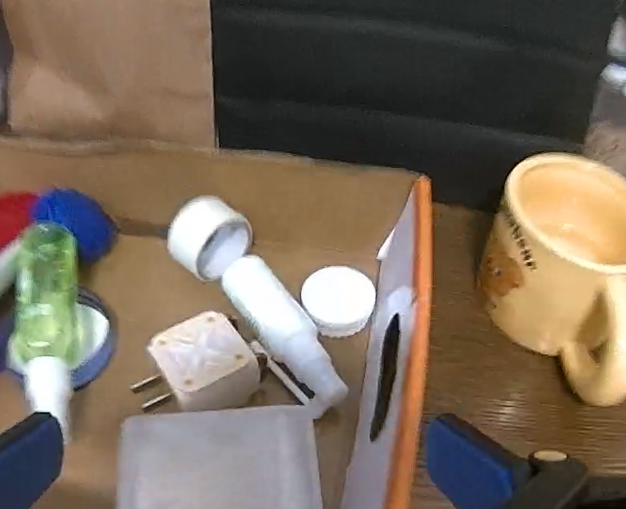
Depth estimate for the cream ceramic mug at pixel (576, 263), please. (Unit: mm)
281
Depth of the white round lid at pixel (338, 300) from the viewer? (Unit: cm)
33.3
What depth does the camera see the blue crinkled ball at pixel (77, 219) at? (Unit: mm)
349
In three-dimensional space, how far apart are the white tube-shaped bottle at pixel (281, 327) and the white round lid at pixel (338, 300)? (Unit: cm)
4.2
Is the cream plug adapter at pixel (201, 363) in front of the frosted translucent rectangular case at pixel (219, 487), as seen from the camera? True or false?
false
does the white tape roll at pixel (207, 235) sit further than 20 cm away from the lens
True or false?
true
